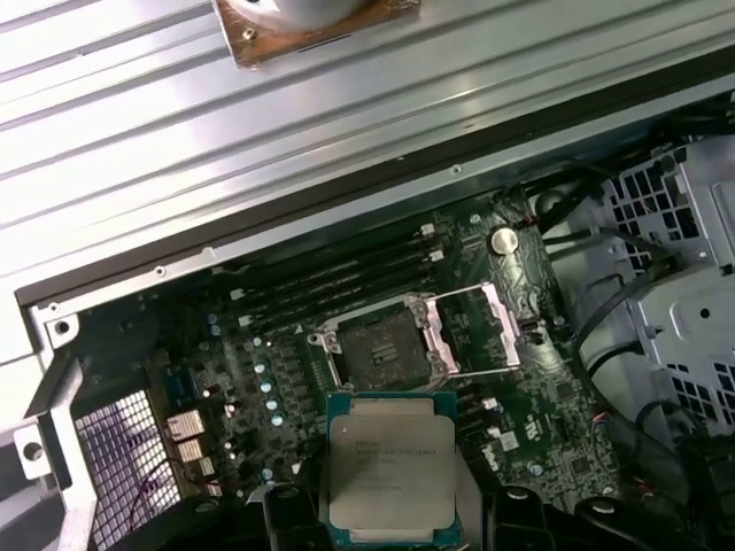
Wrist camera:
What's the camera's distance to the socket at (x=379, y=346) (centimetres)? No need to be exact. Looks like 34 cm.
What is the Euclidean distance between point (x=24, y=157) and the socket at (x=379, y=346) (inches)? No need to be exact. Close to 13 in.
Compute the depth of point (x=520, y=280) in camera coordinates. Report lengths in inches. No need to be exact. 14 in from the camera.
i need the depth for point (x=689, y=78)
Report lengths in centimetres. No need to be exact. The depth is 20 cm.
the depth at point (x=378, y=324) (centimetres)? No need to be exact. I'd estimate 34 cm.
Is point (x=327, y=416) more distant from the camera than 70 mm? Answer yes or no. Yes.
